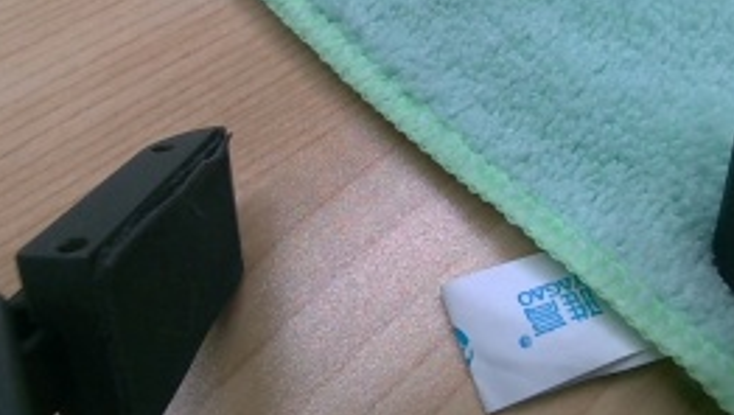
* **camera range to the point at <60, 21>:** 12.6 centimeters
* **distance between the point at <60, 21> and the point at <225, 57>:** 3.5 centimeters
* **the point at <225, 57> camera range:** 11.9 centimeters
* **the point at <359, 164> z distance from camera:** 10.9 centimeters
